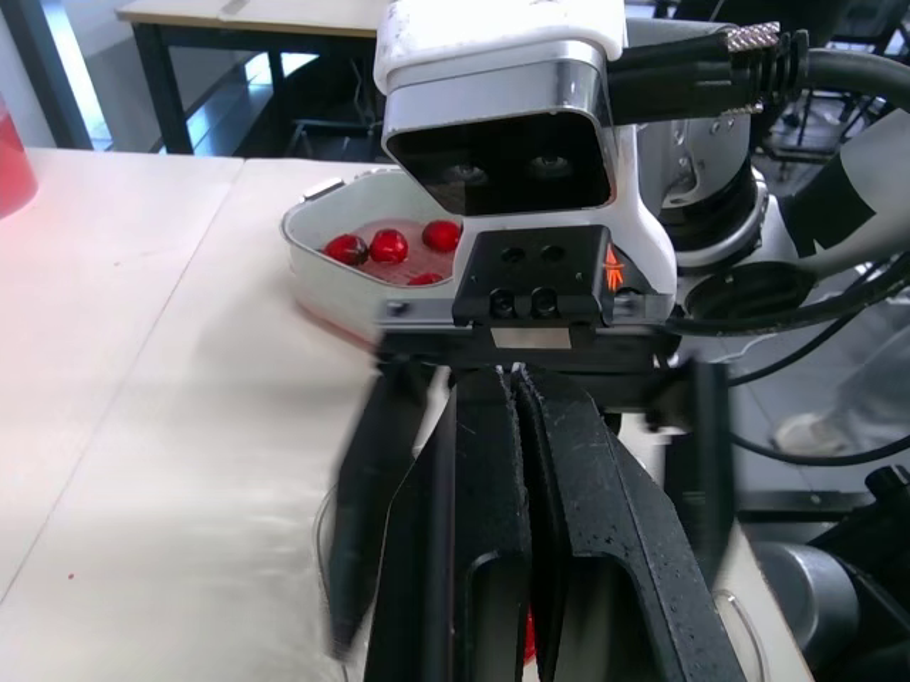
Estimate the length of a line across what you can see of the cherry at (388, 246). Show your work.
Actual span ≈ 3.0 cm
Opposite edges: (370, 246), (407, 246)
Span in the image = 407 - 370 = 37 px
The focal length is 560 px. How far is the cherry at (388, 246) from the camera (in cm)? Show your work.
Distance = focal length × actual span / span in the image = 560 × 3.0 / 37 = 45.4 cm
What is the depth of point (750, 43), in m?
0.10
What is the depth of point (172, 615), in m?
0.26
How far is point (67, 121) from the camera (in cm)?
96.5
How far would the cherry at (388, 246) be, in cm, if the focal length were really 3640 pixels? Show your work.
Distance = focal length × actual span / span in the image = 3640 × 3.0 / 37 = 295.1 cm
